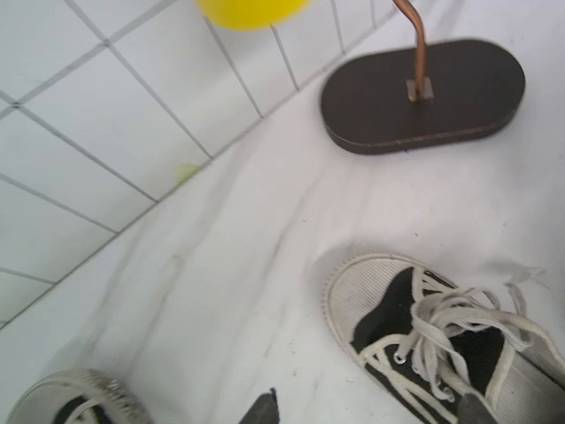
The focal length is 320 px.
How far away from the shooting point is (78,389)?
0.28 m

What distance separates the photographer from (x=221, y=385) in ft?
0.93

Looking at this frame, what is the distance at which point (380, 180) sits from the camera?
0.30m

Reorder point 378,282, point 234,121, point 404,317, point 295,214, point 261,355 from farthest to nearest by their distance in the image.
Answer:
point 234,121, point 295,214, point 261,355, point 378,282, point 404,317

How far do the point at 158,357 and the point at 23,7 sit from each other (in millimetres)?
260

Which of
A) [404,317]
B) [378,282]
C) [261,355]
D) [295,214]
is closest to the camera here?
[404,317]

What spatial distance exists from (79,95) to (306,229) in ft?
0.71

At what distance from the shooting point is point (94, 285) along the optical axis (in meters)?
0.36

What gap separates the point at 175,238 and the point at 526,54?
40.7 centimetres

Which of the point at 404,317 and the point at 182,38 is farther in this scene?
the point at 182,38

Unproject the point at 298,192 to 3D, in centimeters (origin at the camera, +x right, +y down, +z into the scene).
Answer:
(2.0, -1.8, 32.7)

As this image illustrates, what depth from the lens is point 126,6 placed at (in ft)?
0.98

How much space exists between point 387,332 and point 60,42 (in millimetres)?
317

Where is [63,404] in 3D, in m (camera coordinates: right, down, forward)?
(-0.156, 0.135, 0.280)

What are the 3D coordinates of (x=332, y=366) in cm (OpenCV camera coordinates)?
(4.2, 11.8, 25.9)

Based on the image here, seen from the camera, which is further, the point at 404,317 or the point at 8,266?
the point at 8,266

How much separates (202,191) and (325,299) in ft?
0.57

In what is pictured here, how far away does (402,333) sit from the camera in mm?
212

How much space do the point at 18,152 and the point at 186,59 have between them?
152 mm

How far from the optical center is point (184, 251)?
34.4cm

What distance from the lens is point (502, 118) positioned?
0.885ft

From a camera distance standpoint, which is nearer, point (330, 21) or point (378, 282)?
point (378, 282)

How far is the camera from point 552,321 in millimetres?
215
